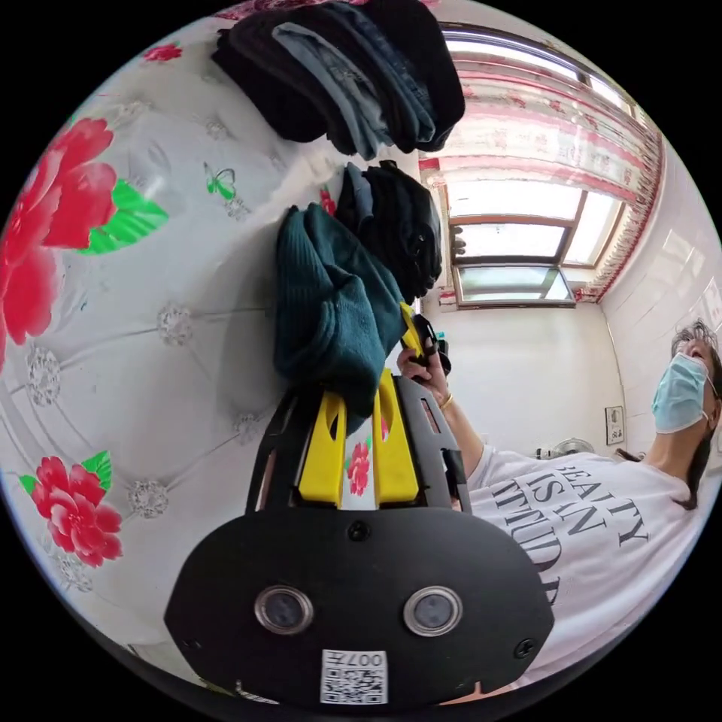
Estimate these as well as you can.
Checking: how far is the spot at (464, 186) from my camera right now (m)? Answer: 1.58 m
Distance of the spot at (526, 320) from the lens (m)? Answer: 2.42 m
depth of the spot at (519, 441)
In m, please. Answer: 2.13 m
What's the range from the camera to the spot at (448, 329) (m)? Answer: 2.81 m
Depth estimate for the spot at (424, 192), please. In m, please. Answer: 0.41 m
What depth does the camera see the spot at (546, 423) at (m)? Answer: 2.03 m
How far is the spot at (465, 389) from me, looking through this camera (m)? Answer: 2.56 m
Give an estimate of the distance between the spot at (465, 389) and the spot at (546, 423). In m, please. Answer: 1.21 m
